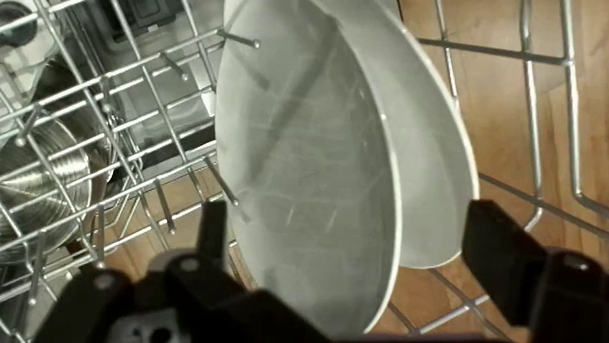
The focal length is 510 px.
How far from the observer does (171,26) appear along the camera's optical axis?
0.710 meters

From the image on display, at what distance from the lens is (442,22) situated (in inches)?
14.29

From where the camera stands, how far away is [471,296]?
137.7cm

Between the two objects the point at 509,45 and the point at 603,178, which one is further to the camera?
the point at 603,178

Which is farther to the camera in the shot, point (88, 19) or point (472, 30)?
point (472, 30)

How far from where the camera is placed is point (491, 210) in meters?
0.156

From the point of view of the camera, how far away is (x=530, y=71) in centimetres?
30.7

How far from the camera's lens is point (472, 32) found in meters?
1.113

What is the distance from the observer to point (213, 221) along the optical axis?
14.3cm

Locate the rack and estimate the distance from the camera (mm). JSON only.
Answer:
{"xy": [569, 62], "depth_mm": 277}

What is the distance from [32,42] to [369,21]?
0.235 meters

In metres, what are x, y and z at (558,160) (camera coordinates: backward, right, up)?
(-1.309, 0.615, 0.026)

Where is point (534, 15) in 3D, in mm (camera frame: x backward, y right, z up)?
(-1146, 489, 334)

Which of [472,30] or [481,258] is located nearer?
[481,258]

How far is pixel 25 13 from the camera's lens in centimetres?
30.8

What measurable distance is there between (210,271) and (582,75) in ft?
4.370

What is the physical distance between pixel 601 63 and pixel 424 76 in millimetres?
1238

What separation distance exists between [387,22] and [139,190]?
234 mm
